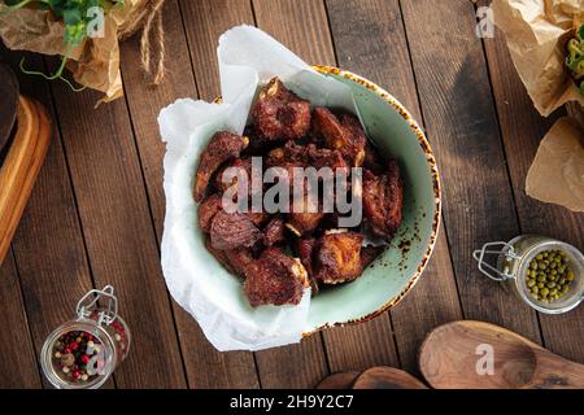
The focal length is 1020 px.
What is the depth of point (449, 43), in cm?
82.2
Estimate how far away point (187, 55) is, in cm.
82.4
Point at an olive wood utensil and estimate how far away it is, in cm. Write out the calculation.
Pixel: (387, 379)
Edges: (357, 378), (427, 387)
Apparent size = √((427 − 357)² + (387 − 378)²) = 71 px
Real size ≈ 5.7 cm
Depth = focal length × real size ÷ apparent size = 1020 × 5.7 ÷ 71 = 81.9 cm
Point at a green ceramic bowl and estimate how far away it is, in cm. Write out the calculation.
Pixel: (409, 232)
Edges: (370, 318), (399, 103)
Apparent size = √((399 − 370)² + (318 − 103)²) = 217 px
Real size ≈ 15.3 cm
Depth = focal length × real size ÷ apparent size = 1020 × 15.3 ÷ 217 = 71.9 cm
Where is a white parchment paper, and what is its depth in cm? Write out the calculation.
Pixel: (182, 210)
Edges: (213, 343), (247, 26)
Apparent size = √((247 − 213)² + (343 − 26)²) = 319 px
Real size ≈ 22.3 cm
Depth = focal length × real size ÷ apparent size = 1020 × 22.3 ÷ 319 = 71.3 cm
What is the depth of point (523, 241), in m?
0.818
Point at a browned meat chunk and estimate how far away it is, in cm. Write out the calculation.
Pixel: (383, 201)
Edges: (382, 236), (392, 160)
Apparent size = √((392 − 382)² + (236 − 160)²) = 77 px
Real size ≈ 5.5 cm
Depth = focal length × real size ÷ apparent size = 1020 × 5.5 ÷ 77 = 72.9 cm
